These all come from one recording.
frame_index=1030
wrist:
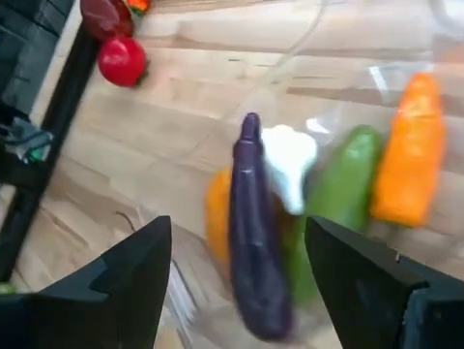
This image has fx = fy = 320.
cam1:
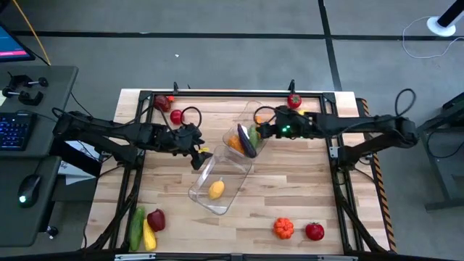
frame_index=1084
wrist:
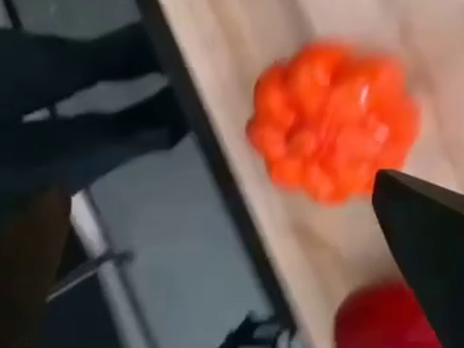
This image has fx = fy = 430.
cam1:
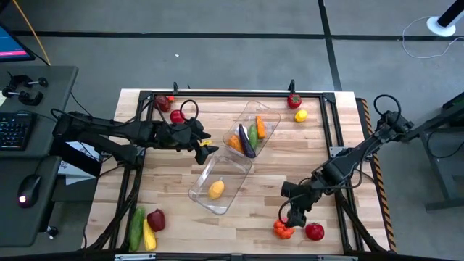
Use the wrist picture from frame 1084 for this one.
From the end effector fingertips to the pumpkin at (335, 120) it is 10 centimetres.
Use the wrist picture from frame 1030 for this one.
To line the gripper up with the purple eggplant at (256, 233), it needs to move 2 centimetres to the right.
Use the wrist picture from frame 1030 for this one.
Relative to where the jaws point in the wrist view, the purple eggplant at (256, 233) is 6 centimetres down.
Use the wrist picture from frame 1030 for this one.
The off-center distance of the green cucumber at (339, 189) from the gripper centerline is 8 centimetres to the right.
